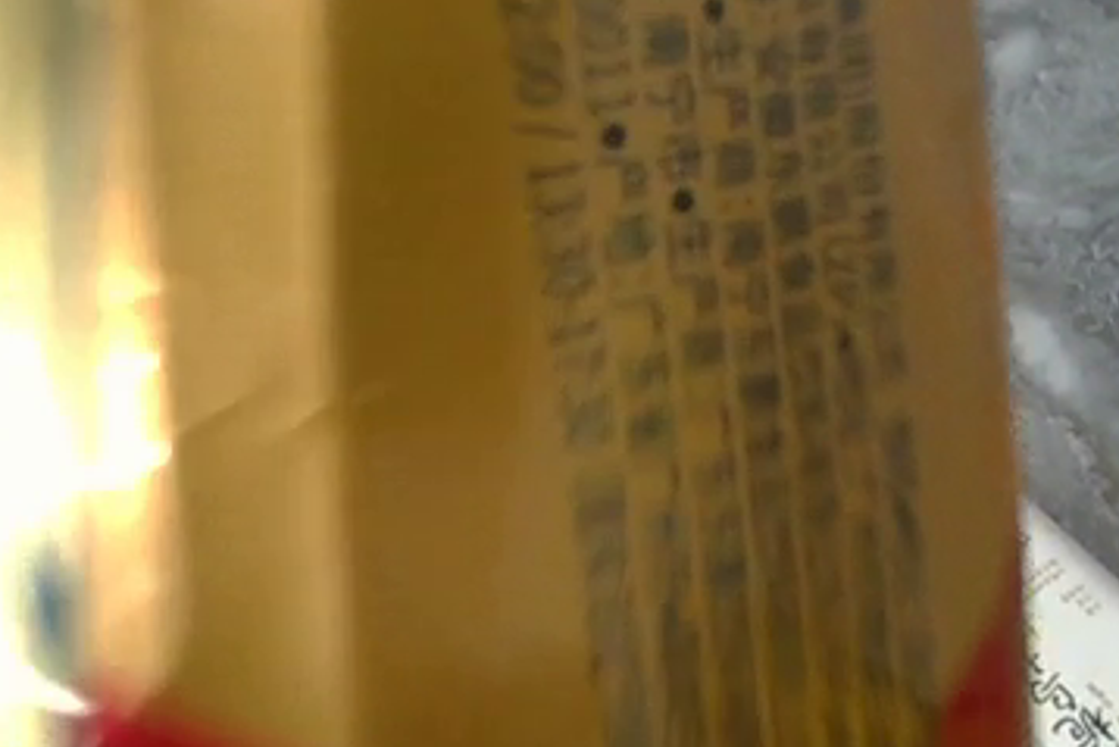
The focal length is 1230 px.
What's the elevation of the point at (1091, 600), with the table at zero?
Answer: About 4.9 cm.
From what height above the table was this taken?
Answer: About 31.7 cm.
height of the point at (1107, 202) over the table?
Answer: About 0.0 cm.
